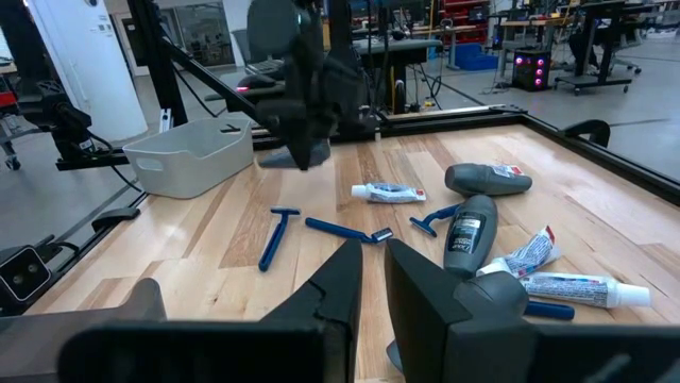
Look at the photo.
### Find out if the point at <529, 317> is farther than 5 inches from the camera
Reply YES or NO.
YES

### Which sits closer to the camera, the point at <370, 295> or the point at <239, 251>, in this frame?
the point at <370, 295>

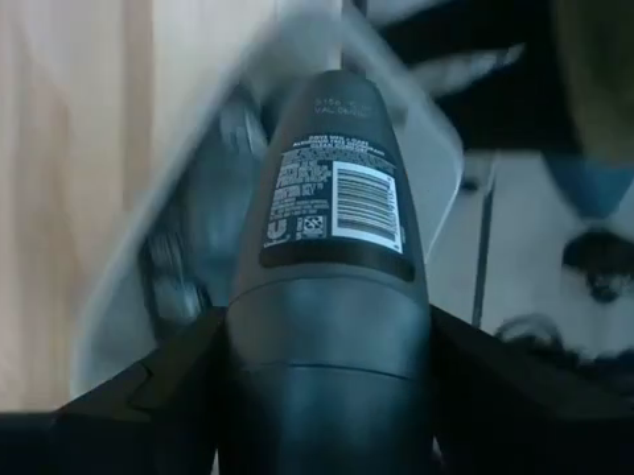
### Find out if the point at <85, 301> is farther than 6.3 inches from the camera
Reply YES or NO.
YES

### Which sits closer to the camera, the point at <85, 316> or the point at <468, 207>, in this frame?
the point at <85, 316>

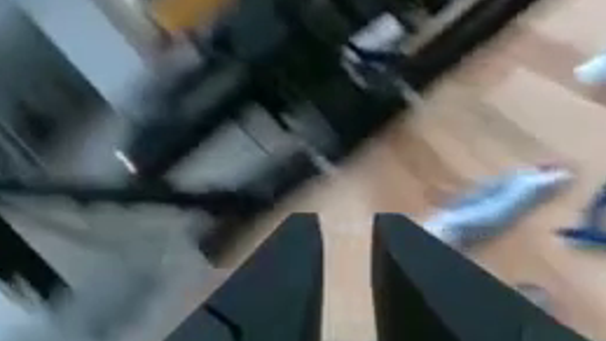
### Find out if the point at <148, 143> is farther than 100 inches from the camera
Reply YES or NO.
NO

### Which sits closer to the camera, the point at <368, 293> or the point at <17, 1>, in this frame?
the point at <368, 293>

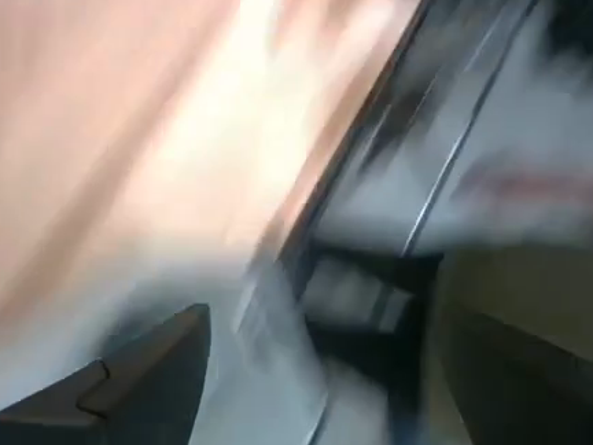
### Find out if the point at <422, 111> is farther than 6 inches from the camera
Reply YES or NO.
YES

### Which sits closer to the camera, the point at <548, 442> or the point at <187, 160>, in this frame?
the point at <548, 442>

